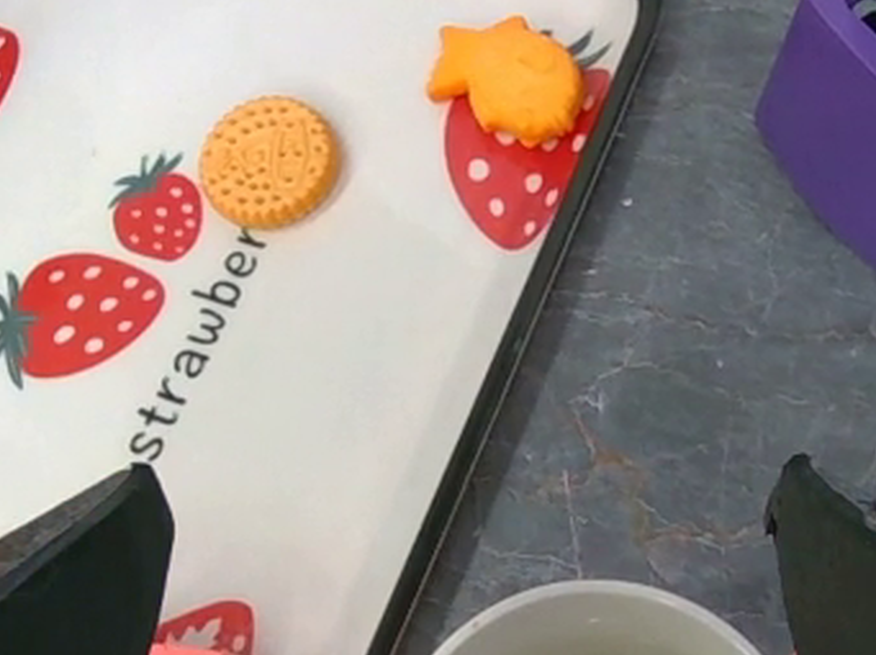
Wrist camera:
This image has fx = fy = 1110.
Prompt: If you walked around to the far side and faced the camera, would the round cookie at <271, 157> be on your left or right relative to the orange pastry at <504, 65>?
Options: left | right
Response: right

Prompt: Suppose two grippers wait at opposite side edges of the image. Which one, right or left, has the shorter reach to the round cookie?
Options: right | left
Response: left

Prompt: If a crop mistakenly cut the part of the strawberry tray at <11, 324> out of the photo, which half was kept, right or left?
Options: left | right
Response: right

